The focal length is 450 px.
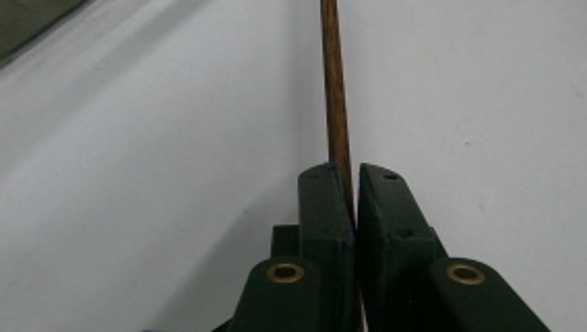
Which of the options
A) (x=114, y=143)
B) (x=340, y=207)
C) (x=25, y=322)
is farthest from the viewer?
(x=114, y=143)

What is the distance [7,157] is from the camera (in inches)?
5.14

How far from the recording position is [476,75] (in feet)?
0.503

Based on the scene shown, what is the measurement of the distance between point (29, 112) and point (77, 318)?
0.213 ft

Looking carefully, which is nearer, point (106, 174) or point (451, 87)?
point (106, 174)

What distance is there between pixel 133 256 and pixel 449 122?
0.341 feet

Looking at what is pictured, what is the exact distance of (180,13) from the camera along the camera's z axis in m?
0.157

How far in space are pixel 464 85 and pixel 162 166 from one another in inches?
4.02

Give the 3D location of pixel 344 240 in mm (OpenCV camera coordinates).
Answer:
(8, 12, 73)

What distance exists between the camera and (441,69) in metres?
0.154

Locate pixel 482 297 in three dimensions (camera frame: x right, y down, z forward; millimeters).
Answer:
(26, 18, 61)

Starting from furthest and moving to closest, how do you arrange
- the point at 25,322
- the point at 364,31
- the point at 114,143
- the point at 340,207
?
the point at 364,31
the point at 114,143
the point at 25,322
the point at 340,207

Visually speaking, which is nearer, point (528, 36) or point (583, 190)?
point (583, 190)

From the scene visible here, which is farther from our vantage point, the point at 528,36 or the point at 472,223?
the point at 528,36

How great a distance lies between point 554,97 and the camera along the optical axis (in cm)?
15.1

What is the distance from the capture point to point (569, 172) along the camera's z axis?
0.139 meters

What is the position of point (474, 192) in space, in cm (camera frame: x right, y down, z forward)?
(5.5, 0.8, 13.4)

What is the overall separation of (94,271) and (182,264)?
2.3 cm

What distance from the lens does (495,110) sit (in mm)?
148

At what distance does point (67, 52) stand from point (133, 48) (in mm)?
21

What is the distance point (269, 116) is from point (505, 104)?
0.080m

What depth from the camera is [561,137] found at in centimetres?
14.5

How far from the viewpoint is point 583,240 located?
0.130 m
